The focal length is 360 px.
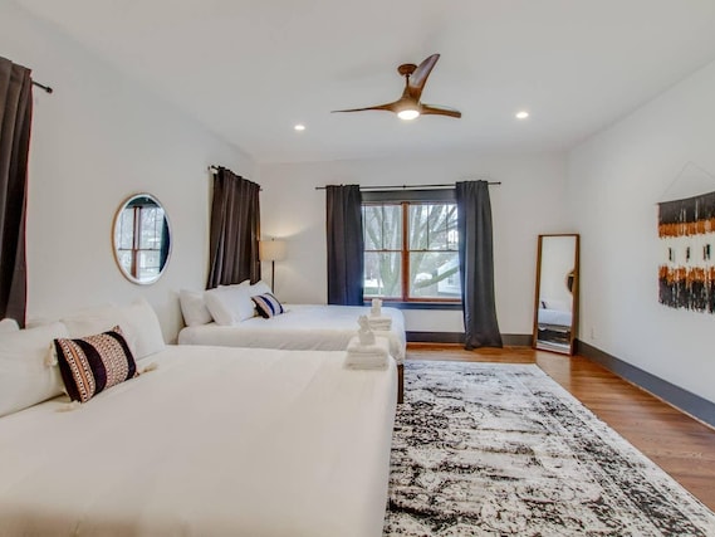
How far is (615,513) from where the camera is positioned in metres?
1.77

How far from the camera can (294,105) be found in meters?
3.31

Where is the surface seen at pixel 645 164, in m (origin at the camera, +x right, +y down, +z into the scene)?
(2.67, -0.97, 3.51)

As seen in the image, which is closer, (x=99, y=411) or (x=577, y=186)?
(x=99, y=411)

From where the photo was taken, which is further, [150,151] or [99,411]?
[150,151]

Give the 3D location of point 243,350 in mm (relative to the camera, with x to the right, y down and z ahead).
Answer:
(-815, 578, 2530)

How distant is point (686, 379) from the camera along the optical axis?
300cm

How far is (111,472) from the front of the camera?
3.54 ft

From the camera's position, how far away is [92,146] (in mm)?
2424

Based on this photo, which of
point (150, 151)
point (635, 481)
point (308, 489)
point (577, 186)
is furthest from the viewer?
point (577, 186)

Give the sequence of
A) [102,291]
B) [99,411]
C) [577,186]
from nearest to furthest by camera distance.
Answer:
[99,411], [102,291], [577,186]

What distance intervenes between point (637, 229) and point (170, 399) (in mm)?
4197

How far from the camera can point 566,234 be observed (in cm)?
484

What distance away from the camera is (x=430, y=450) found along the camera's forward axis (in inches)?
89.4

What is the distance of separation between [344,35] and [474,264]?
346 centimetres

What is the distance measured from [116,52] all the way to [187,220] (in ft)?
5.14

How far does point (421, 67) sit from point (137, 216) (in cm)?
242

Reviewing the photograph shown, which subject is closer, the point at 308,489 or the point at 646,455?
the point at 308,489

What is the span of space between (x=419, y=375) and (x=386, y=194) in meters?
2.64

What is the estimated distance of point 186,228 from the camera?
3.60 meters

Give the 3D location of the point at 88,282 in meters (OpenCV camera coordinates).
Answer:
(-1.84, 0.09, 2.39)

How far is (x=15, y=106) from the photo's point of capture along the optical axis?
184 centimetres

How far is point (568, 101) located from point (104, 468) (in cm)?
414
